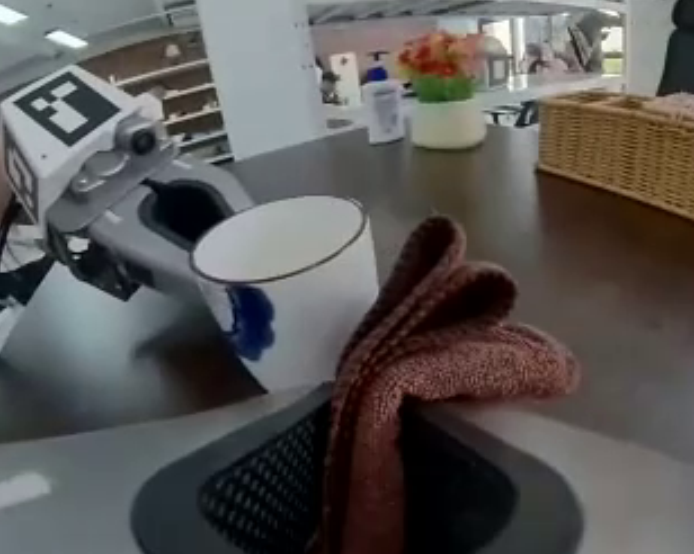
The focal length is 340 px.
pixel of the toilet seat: no toilet seat visible
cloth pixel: 408,377
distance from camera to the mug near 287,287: 12.8 centimeters
